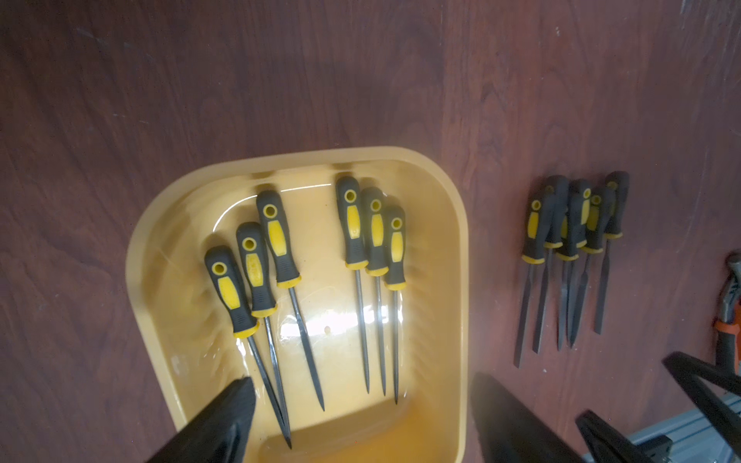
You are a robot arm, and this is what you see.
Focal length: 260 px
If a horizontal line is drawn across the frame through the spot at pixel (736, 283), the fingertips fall below it.
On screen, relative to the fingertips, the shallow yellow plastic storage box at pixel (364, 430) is lower.
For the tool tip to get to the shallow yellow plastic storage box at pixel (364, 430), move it 0.1 in left, 6.5 in down and 2.9 in forward.
